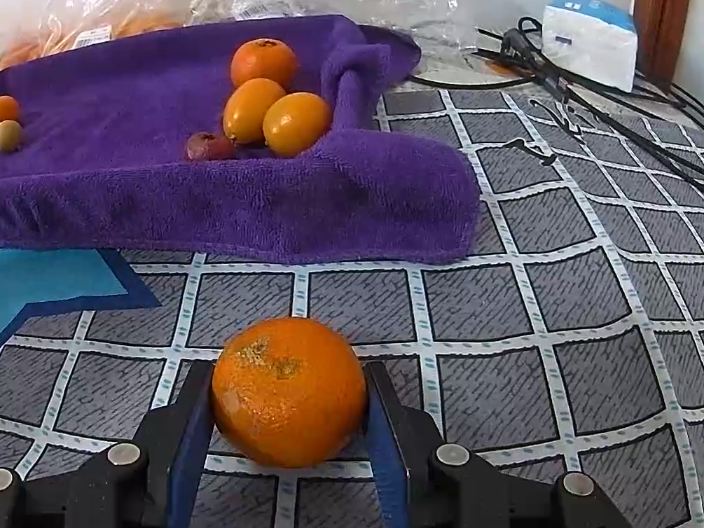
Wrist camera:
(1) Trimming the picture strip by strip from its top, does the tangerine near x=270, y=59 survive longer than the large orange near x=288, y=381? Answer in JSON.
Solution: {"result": "no"}
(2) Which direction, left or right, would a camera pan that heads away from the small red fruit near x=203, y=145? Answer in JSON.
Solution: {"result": "right"}
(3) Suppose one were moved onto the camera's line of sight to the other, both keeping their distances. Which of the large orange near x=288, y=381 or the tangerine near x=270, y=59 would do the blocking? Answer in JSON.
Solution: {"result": "the large orange"}
